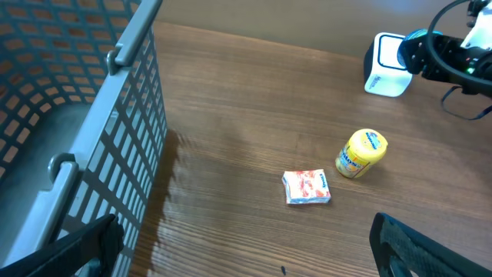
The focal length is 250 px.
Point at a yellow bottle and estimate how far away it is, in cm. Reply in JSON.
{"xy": [363, 152], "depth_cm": 39.7}
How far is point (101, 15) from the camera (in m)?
0.330
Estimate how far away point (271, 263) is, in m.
0.381
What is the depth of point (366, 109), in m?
0.559
